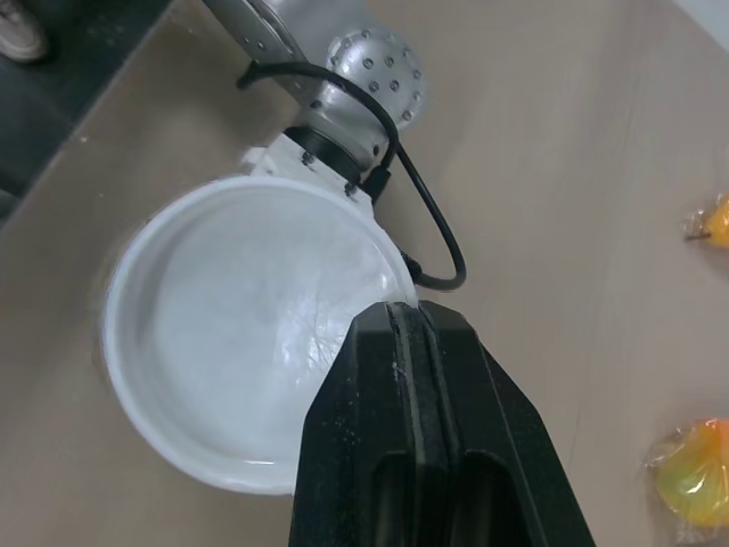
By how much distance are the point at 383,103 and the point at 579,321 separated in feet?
0.813

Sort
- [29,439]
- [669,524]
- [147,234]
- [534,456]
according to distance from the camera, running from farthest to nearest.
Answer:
[669,524], [29,439], [147,234], [534,456]

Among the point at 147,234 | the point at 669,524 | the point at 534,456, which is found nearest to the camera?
the point at 534,456

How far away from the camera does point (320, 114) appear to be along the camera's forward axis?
0.208 metres

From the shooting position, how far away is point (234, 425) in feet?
0.321

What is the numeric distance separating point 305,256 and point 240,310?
0.064 ft

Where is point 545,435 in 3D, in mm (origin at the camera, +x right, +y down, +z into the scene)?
(25, 23, 62)

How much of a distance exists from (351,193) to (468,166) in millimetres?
180

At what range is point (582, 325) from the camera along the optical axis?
359 mm

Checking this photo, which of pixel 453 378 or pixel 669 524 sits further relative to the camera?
pixel 669 524

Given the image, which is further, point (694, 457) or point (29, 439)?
point (694, 457)

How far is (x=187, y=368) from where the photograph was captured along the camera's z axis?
97mm

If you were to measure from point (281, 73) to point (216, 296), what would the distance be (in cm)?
15.1

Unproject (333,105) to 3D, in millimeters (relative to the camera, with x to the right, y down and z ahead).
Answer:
(-15, -79, 208)

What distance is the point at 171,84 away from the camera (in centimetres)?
25.4

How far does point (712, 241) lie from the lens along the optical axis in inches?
18.17

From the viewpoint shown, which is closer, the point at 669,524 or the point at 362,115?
the point at 362,115

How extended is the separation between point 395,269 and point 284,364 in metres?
0.034

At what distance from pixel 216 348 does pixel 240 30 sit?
0.181 meters

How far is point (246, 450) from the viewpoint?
97 mm

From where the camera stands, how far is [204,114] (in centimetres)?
25.8

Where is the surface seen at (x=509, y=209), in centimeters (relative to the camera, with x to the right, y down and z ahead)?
(11.3, -5.1, 34.9)

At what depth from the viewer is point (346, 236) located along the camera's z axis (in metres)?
0.105
